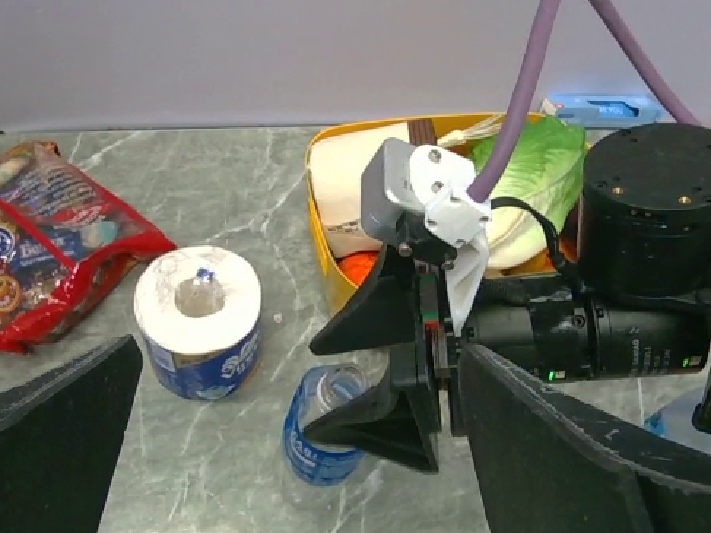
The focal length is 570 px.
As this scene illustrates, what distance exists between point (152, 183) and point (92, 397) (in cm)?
57.3

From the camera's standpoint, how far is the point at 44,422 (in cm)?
9.6

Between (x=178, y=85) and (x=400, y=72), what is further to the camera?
(x=400, y=72)

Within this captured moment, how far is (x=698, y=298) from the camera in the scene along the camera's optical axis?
0.24 m

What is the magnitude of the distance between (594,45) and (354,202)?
1.448 feet

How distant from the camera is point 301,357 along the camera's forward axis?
56.1 cm

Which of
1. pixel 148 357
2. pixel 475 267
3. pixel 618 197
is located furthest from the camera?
pixel 148 357

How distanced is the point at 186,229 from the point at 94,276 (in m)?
0.12

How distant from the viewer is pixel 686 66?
2.602ft

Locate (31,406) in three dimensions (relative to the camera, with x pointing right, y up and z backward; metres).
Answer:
(-0.055, -0.024, -0.092)

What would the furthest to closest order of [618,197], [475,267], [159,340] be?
1. [159,340]
2. [475,267]
3. [618,197]

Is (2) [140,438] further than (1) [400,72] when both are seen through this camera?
No

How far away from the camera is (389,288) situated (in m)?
0.32

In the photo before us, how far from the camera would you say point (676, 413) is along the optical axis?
535mm

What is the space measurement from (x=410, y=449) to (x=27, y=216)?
432mm

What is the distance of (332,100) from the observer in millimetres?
727

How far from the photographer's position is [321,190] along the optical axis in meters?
0.51

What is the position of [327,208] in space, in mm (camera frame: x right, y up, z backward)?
(-25, 52, -514)

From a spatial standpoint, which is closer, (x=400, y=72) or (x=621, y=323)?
(x=621, y=323)

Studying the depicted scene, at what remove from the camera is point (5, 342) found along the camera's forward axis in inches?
18.25

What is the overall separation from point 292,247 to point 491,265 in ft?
0.73

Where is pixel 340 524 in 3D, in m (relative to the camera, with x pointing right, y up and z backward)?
(-0.013, -0.221, -0.481)

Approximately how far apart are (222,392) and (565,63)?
23.44 inches
